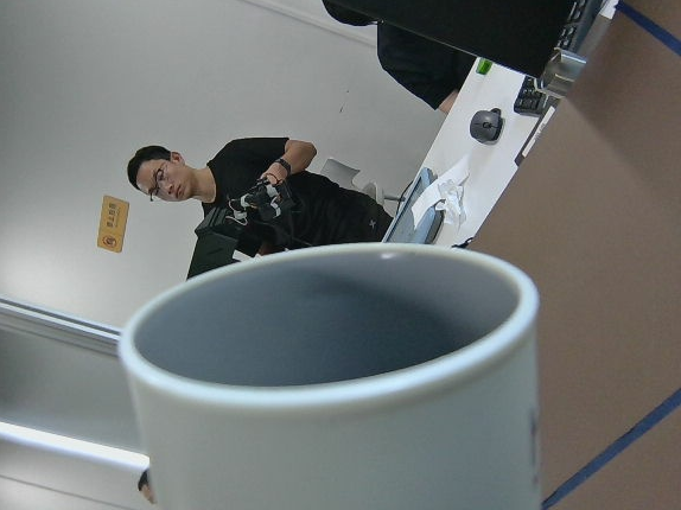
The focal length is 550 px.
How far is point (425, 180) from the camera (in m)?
1.36
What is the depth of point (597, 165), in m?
0.58
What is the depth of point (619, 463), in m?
0.43
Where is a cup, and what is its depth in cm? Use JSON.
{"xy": [333, 331], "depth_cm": 14.8}
